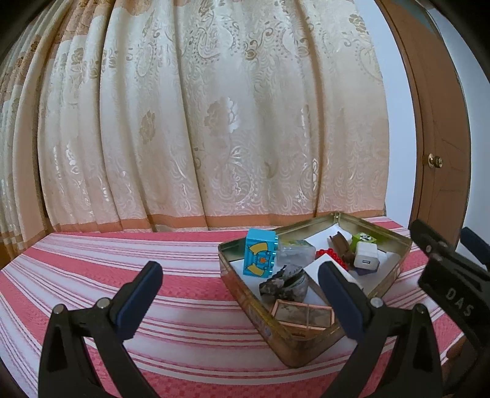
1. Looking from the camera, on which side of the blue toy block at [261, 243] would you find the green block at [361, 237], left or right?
right
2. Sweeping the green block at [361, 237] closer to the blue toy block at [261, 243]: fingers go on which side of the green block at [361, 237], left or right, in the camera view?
right
